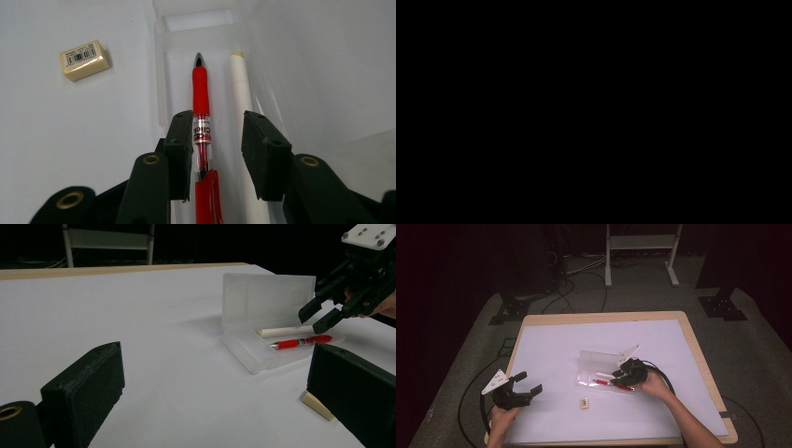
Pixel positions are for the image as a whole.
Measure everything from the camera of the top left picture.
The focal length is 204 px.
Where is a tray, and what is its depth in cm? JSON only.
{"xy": [196, 22], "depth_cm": 18.6}
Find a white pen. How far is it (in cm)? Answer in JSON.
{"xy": [240, 88], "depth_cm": 14.7}
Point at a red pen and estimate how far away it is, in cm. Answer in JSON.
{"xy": [201, 88], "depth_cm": 14.5}
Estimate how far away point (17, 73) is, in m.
0.171
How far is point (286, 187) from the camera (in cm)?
7.0
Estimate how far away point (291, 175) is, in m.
0.066
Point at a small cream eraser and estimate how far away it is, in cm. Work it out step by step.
Pixel: (85, 58)
Edges: (62, 69), (104, 52)
Span in pixels = √((104 − 62)² + (69 − 52)²) = 45 px
Physical span ≈ 3.4 cm
Distance from the camera = focal length × physical span ÷ span in pixels = 204 × 3.4 ÷ 45 = 15.4 cm
